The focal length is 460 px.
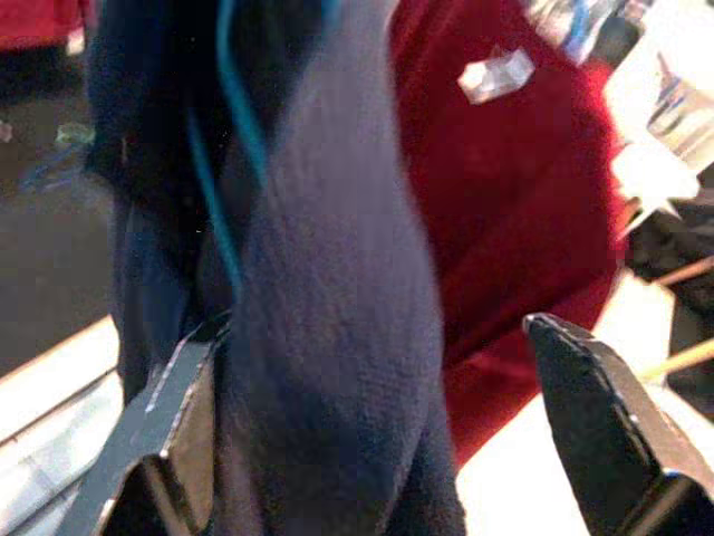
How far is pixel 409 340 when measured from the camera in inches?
3.01

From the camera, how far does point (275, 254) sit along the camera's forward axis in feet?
0.242

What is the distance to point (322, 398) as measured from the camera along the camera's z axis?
74 millimetres

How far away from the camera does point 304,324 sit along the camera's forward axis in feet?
0.239

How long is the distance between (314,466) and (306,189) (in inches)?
1.87

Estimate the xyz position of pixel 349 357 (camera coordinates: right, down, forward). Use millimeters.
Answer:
(-1, 15, 73)

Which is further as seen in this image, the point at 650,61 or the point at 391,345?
the point at 650,61

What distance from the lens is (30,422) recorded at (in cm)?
74.8

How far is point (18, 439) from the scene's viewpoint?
73.1cm

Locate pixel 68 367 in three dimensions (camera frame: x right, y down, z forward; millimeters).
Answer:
(-524, 182, 815)

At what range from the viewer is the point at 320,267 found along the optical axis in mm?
72

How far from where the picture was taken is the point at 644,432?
0.228ft

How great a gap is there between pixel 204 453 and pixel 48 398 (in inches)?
34.89

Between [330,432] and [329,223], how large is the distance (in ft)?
0.114

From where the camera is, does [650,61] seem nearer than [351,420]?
No

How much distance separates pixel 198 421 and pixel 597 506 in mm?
71

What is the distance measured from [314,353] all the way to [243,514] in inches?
1.41

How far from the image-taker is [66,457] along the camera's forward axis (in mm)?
739

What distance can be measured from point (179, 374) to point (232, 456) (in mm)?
18

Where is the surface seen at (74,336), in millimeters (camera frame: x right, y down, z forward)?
(-535, 131, 849)

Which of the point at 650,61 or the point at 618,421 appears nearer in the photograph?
the point at 618,421
